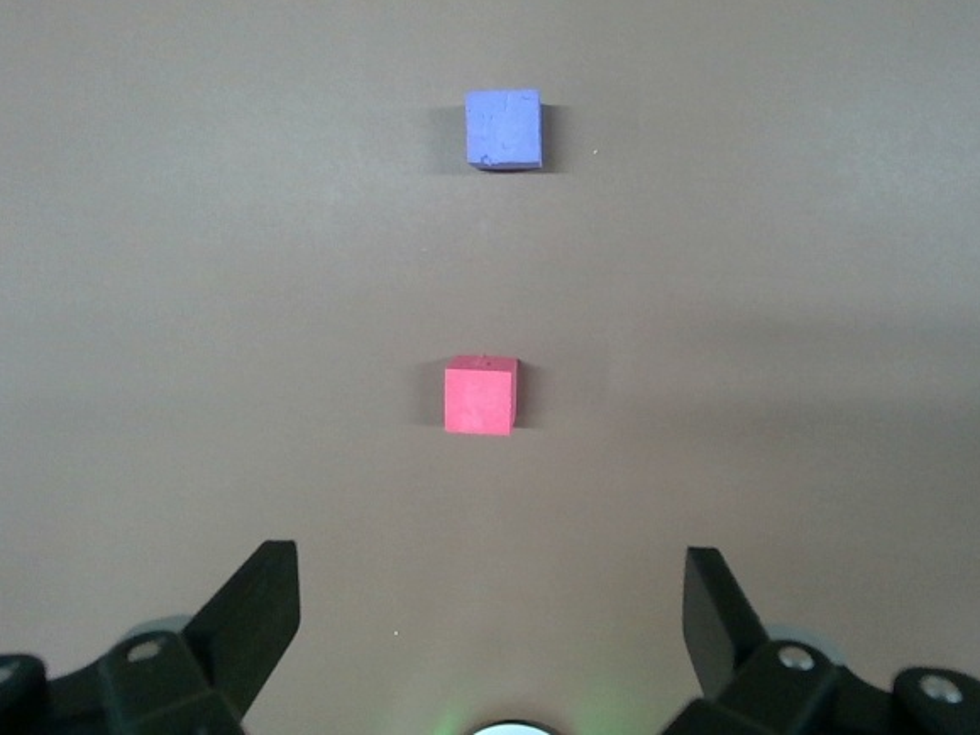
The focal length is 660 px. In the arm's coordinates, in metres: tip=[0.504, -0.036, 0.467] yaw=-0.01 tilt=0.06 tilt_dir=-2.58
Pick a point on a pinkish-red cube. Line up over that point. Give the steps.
Pinkish-red cube: at (483, 395)
Where the gripper would land: (548, 340)
Gap right in the picture ≈ -0.057 m
Gap up in the picture ≈ -0.041 m
Picture right, in the arm's axes = (cos(yaw), sin(yaw)) = (cos(-0.01), sin(-0.01)) = (1.000, -0.010)
Picture up, in the arm's axes = (-sin(yaw), cos(yaw)) = (0.010, 1.000)
Move = gap right × picture right + gap up × picture up = -0.057 × (1.000, -0.010) + (-0.041) × (0.010, 1.000) = (-0.057, -0.040) m
New position = tip + move = (0.504, -0.036) + (-0.057, -0.040) = (0.447, -0.076) m
Length of the move = √((-0.057)² + (-0.040)²) = 0.070 m
Lined up before the move (within 0.02 m)? 0.070 ≥ 0.02, so no
